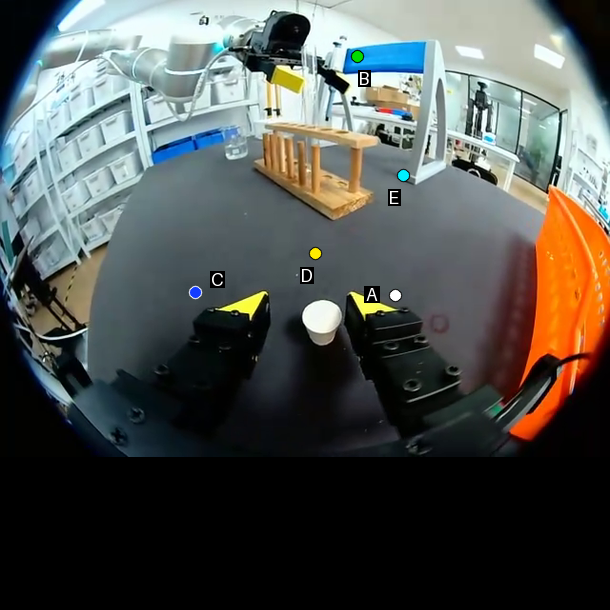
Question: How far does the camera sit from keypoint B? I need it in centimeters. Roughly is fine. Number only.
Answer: 32

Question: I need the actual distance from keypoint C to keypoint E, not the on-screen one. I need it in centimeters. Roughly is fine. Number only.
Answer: 35

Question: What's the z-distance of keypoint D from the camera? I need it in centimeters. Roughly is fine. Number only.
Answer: 18

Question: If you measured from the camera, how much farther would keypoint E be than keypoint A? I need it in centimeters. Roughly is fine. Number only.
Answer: 20

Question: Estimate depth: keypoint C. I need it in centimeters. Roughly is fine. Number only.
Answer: 14

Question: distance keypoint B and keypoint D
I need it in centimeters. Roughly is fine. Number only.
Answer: 44

